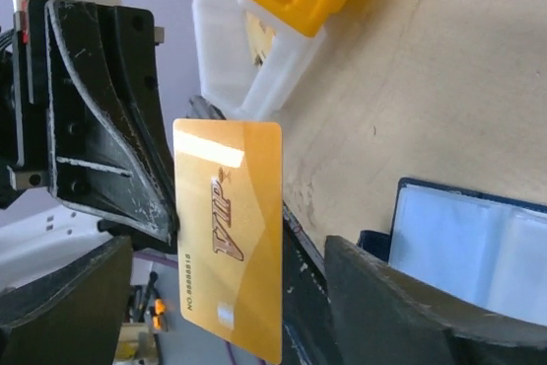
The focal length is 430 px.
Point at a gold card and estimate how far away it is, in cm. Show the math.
Location: (229, 151)
Opposite edges: (227, 121), (230, 343)
Size in pixels = √((230 − 227)² + (343 − 121)²) = 222 px
Actual size ≈ 8.5 cm
Depth = focal length × actual size ÷ size in pixels = 430 × 8.5 ÷ 222 = 16.5 cm
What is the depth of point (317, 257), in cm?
35.9
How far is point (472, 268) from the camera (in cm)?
21.2
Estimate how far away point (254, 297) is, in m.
0.153
